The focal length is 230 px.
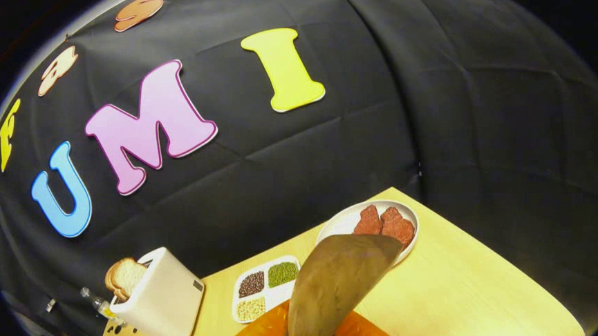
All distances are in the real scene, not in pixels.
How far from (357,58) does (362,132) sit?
0.289 meters

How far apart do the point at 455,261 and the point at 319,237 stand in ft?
0.868

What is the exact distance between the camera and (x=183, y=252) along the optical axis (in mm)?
563

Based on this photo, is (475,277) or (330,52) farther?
(330,52)

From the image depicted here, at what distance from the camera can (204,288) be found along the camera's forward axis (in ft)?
1.429

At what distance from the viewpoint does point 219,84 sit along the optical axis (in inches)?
21.20

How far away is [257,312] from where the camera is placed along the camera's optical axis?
29.7cm

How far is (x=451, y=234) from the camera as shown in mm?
296

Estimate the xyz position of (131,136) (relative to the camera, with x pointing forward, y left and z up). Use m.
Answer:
(0.484, 0.465, 0.124)

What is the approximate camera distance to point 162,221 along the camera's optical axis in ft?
1.764

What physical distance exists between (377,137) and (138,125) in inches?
28.28

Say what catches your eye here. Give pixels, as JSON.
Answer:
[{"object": "wooden spoon", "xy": [337, 288]}]

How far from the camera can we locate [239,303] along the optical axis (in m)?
0.336

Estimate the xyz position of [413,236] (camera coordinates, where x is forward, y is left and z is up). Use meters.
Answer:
(0.314, -0.191, -0.123)

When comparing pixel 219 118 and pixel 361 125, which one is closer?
pixel 219 118

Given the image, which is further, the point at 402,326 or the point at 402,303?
the point at 402,303

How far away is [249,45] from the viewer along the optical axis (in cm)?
54.1

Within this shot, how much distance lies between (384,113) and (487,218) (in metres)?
0.570
